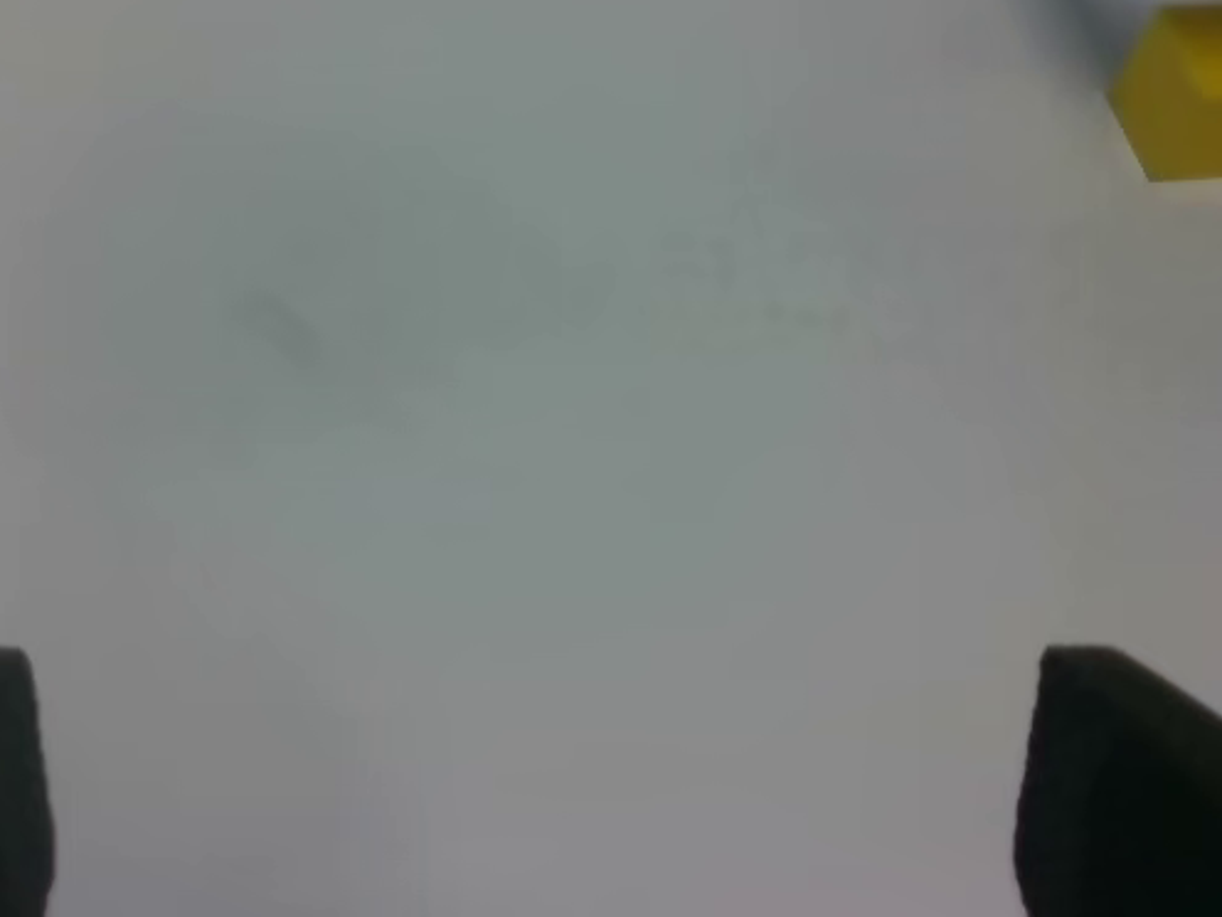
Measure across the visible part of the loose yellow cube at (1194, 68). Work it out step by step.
Real size: about 5.2 cm
Edge pixels: (1194, 6), (1194, 178)
Apparent size = 178 - 6 = 172 px
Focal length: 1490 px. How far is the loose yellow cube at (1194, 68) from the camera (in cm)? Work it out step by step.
Distance from the camera = focal length * real size / apparent size = 1490 * 5.2 / 172 = 45.0 cm
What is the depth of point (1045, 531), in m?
0.390
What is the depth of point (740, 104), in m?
0.467
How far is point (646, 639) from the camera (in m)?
0.362
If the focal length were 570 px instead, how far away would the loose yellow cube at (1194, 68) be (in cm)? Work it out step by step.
Distance from the camera = focal length * real size / apparent size = 570 * 5.2 / 172 = 17.2 cm
